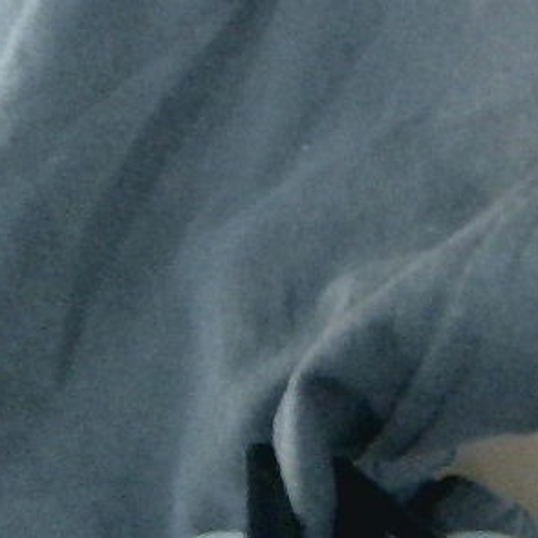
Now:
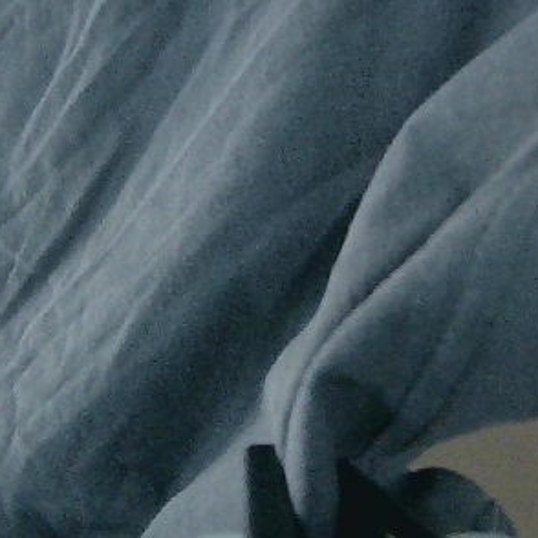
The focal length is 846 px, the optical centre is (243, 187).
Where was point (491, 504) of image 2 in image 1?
on the gripper
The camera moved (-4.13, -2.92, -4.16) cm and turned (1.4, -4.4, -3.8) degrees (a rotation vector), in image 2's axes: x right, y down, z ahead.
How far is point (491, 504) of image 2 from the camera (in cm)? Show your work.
In image 1: it moves with the camera, so can't triangulate
Depth: about 13.8 cm
